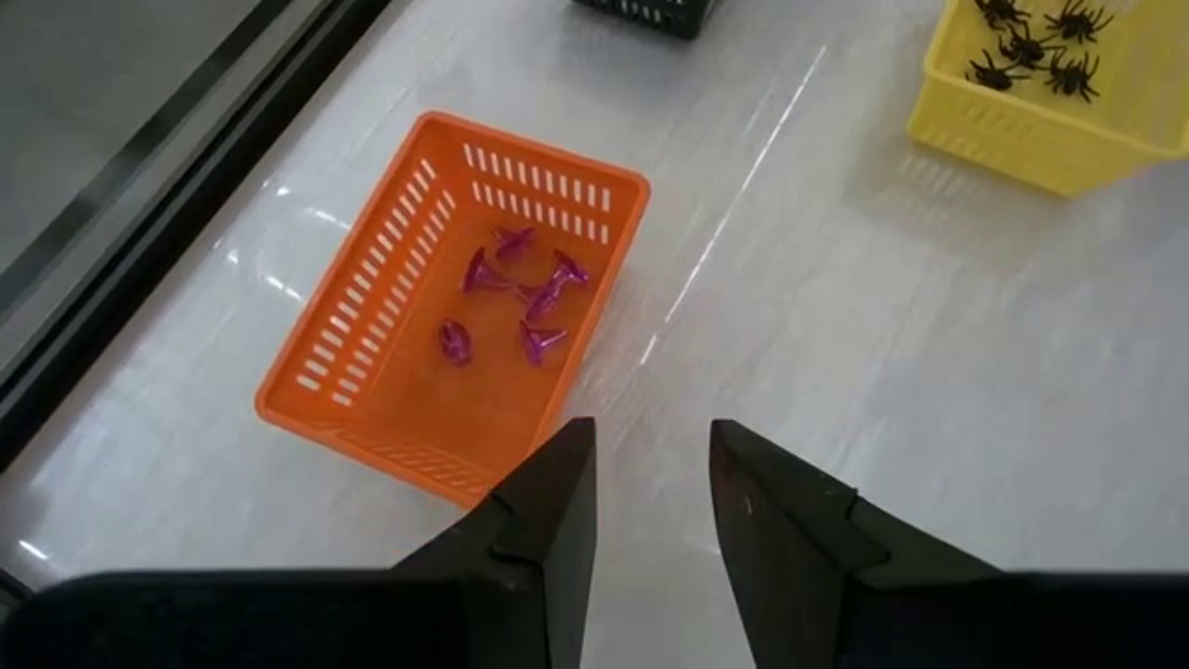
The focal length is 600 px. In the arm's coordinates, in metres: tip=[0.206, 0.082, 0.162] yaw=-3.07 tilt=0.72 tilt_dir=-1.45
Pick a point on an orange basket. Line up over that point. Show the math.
Orange basket: pixel (443, 424)
Spot straight below the gripper: (642, 521)
Offset right in the picture ≈ -0.092 m
Offset up in the picture ≈ 0.044 m
Picture right, in the arm's axes = (cos(yaw), sin(yaw)) = (cos(-3.07), sin(-3.07)) = (-0.997, -0.072)
Picture up, in the arm's axes = (-sin(yaw), cos(yaw)) = (0.072, -0.997)
Move = offset right * picture right + offset up * picture up = -0.092 * (-0.997, -0.072) + 0.044 * (0.072, -0.997) = (0.095, -0.037) m
New position = tip + move = (0.206, 0.082) + (0.095, -0.037) = (0.301, 0.045) m
Distance to move = sqrt(0.095^2 + (-0.037)^2) = 0.102 m
Lined up already (within 0.02 m)? 0.102 >= 0.02, so no
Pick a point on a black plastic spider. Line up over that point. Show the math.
Black plastic spider: pixel (1071, 75)
Spot straight below the gripper: (642, 521)
Offset right in the picture ≈ 0.239 m
Offset up in the picture ≈ 0.229 m
Picture right, in the arm's axes = (cos(yaw), sin(yaw)) = (cos(-3.07), sin(-3.07)) = (-0.997, -0.072)
Picture up, in the arm's axes = (-sin(yaw), cos(yaw)) = (0.072, -0.997)
Move = offset right * picture right + offset up * picture up = 0.239 * (-0.997, -0.072) + 0.229 * (0.072, -0.997) = (-0.222, -0.246) m
New position = tip + move = (0.206, 0.082) + (-0.222, -0.246) = (-0.016, -0.164) m
Distance to move = sqrt((-0.222)^2 + (-0.246)^2) = 0.331 m
Lined up already (within 0.02 m)? 0.331 >= 0.02, so no
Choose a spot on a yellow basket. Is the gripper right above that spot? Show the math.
Yellow basket: pixel (1059, 142)
Spot straight below the gripper: (642, 521)
Offset right in the picture ≈ 0.192 m
Offset up in the picture ≈ 0.159 m
Picture right, in the arm's axes = (cos(yaw), sin(yaw)) = (cos(-3.07), sin(-3.07)) = (-0.997, -0.072)
Picture up, in the arm's axes = (-sin(yaw), cos(yaw)) = (0.072, -0.997)
Move = offset right * picture right + offset up * picture up = 0.192 * (-0.997, -0.072) + 0.159 * (0.072, -0.997) = (-0.180, -0.172) m
New position = tip + move = (0.206, 0.082) + (-0.180, -0.172) = (0.026, -0.090) m
Distance to move = sqrt((-0.180)^2 + (-0.172)^2) = 0.249 m
Lined up (within 0.02 m)? 0.249 >= 0.02, so no
